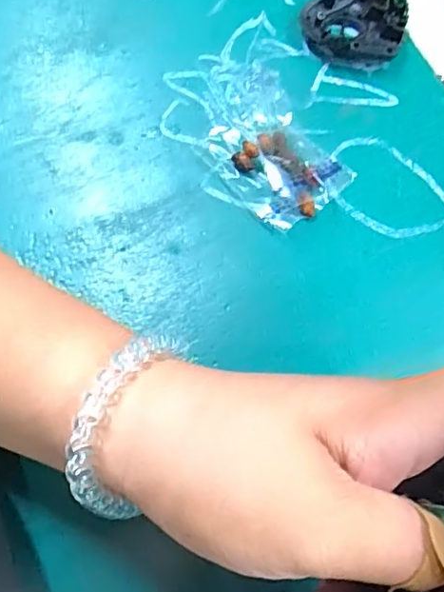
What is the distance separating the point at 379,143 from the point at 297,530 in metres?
0.23

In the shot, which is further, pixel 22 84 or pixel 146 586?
pixel 22 84

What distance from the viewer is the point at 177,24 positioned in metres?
0.33

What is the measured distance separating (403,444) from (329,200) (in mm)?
168

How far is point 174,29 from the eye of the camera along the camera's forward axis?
333mm

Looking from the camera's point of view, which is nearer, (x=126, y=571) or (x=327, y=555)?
(x=327, y=555)

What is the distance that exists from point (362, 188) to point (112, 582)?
0.22m

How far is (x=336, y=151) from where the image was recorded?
0.976 ft

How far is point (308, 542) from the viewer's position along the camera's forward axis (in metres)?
0.13

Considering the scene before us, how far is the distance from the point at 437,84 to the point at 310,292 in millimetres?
150

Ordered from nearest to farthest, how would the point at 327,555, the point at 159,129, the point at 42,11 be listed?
the point at 327,555
the point at 159,129
the point at 42,11

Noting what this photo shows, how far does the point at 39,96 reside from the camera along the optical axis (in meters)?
0.32

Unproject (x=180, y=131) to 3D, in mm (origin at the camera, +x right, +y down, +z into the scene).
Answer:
(-24, -93, 307)

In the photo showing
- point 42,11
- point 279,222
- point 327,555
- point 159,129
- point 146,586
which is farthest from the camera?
point 42,11

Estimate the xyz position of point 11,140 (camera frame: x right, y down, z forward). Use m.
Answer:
(-0.120, -0.088, 0.306)

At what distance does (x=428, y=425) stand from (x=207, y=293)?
5.68 inches

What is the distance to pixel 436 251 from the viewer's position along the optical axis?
277mm

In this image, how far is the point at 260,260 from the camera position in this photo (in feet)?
0.90

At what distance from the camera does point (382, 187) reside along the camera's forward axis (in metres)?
0.29

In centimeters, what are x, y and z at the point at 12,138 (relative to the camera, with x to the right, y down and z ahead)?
(-11.9, -9.0, 30.7)

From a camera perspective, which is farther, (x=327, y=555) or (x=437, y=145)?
(x=437, y=145)

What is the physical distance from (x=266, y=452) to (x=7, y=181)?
9.08 inches

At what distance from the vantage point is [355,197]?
289 mm
